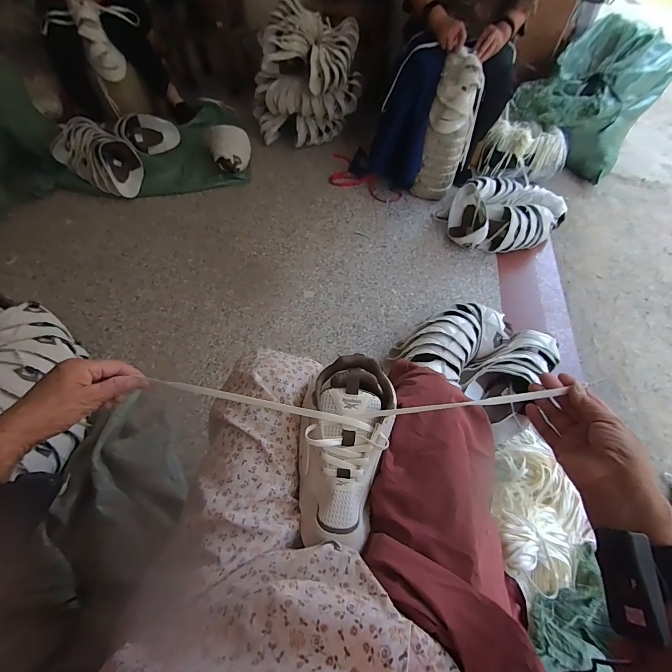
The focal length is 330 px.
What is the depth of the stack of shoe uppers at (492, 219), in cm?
121.8
